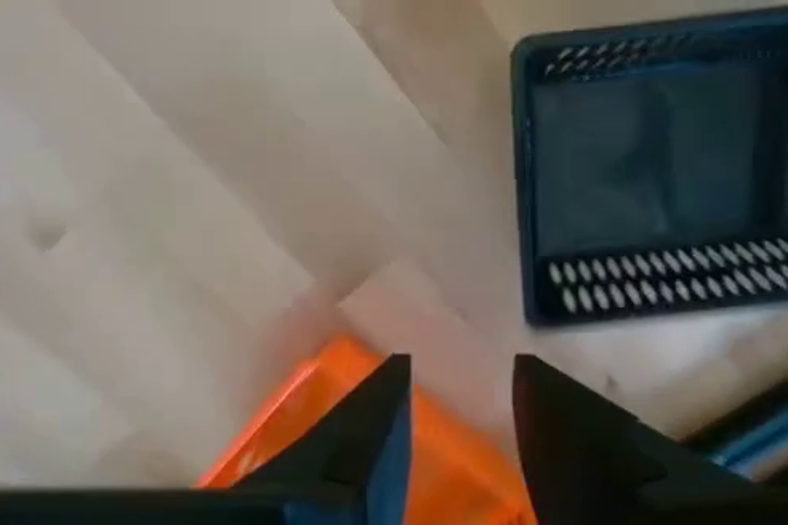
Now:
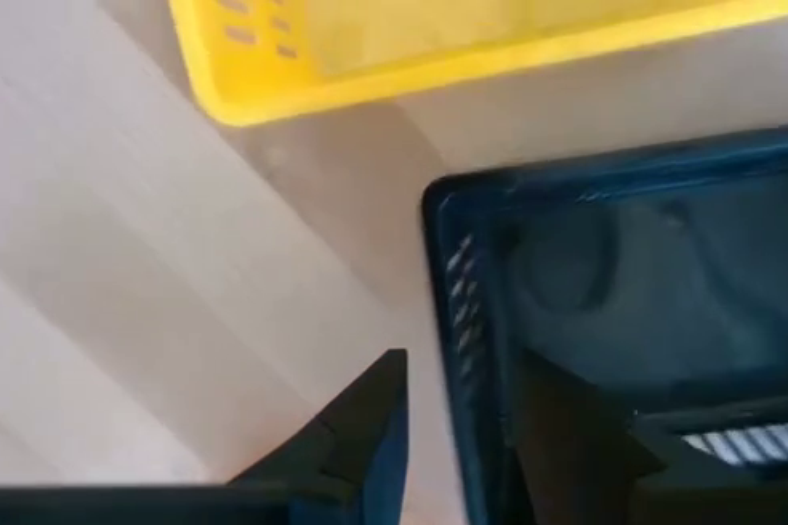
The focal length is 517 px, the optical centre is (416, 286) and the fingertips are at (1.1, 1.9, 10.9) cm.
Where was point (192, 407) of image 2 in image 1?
[309, 236]
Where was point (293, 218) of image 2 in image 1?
[390, 82]
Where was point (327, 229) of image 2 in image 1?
[417, 94]
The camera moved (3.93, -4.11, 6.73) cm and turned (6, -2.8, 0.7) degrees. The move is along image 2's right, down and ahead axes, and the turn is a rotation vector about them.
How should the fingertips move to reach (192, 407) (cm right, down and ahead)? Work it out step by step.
Match in image 1: (309, 236)
Lens distortion: small
Corrected for the turn = (309, 236) rotated by (-6, 2.8, -0.7) degrees = (335, 292)
Shift in x = 335 - 192 = 143 px
Pixels from centre = 335 - 416 = -81 px
Depth = (focal length × move right - pixels from centre × move ahead) / shift = (517 × 3.93 - (-81) × 6.73) / 143 = (2031.81 - (-545.13)) / 143 = 2576.94 / 143 = 18.0 cm
Right of the camera = (x - centre x) × depth / focal length = (192 - 416) × 18.0 / 517 = -7.8 cm
Down from the camera = (y - centre y) × depth / focal length = (407 - 286) × 18.0 / 517 = 4.2 cm
Offset = (right, down, depth) - fingertips = (-7.8, 4.2, 18.0) - (1.1, 1.9, 10.9) = (-8.9, 2.3, 7.1) cm
Between the fingers? no
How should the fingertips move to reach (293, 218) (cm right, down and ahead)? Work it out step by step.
Match in image 1: (390, 82)
Lens distortion: small
Corrected for the turn = (390, 82) rotated by (-6, 2.8, -0.7) degrees = (414, 143)
Shift in x = 414 - 293 = 121 px
Pixels from centre = 414 - 416 = -2 px
Depth = (focal length × move right - pixels from centre × move ahead) / shift = (517 × 3.93 - (-2) × 6.73) / 121 = (2031.81 - (-13.46)) / 121 = 2045.27 / 121 = 16.9 cm
Right of the camera = (x - centre x) × depth / focal length = (293 - 416) × 16.9 / 517 = -4.0 cm
Down from the camera = (y - centre y) × depth / focal length = (218 - 286) × 16.9 / 517 = -2.2 cm
Offset = (right, down, depth) - fingertips = (-4.0, -2.2, 16.9) - (1.1, 1.9, 10.9) = (-5.1, -4.1, 6.0) cm
Between the fingers? no
